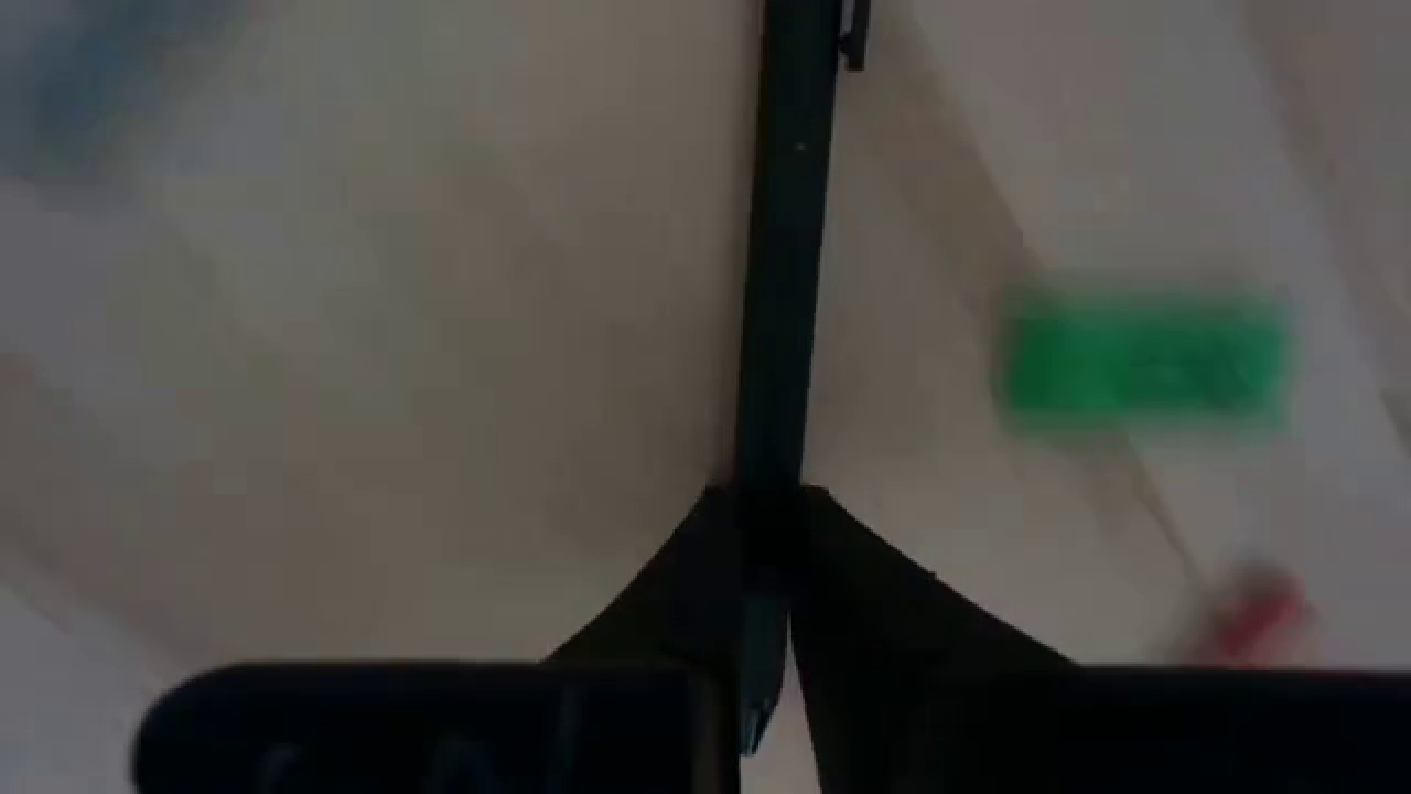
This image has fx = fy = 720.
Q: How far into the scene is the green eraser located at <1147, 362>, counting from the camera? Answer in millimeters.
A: approx. 114 mm
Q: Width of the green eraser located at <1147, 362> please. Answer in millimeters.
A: approx. 22 mm
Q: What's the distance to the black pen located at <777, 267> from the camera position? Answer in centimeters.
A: approx. 9.9 cm
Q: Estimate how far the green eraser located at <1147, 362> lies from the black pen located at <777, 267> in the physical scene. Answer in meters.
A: approx. 0.064 m
